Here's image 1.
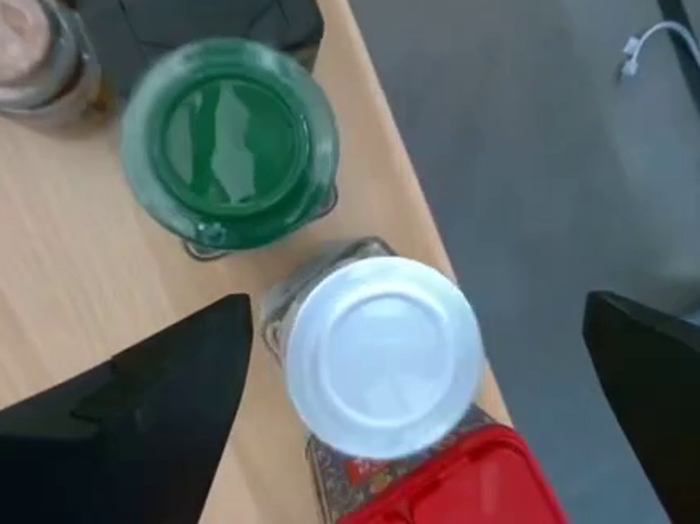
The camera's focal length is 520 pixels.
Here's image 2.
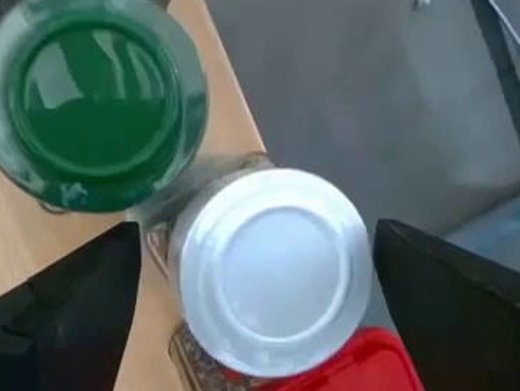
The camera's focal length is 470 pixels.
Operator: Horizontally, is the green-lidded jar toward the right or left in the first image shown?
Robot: left
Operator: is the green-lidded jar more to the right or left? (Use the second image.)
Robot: left
